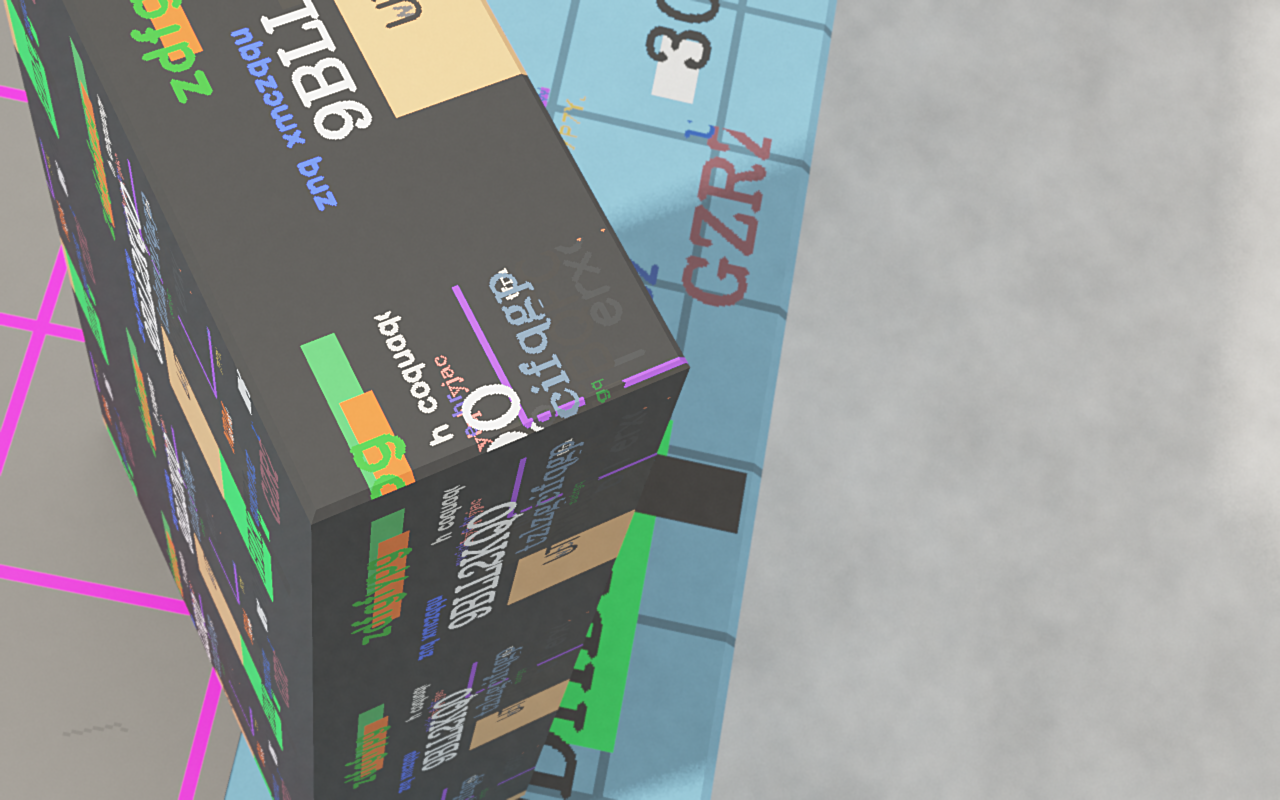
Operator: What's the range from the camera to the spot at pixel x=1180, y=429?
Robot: around 1.099 m
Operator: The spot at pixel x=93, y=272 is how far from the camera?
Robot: around 0.267 m
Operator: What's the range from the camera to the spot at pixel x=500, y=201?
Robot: around 0.190 m
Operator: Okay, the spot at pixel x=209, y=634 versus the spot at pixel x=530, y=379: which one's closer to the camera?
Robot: the spot at pixel x=530, y=379
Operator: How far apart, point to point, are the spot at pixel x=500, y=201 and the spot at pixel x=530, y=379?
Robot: around 0.018 m
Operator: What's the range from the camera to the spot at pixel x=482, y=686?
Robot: around 0.256 m
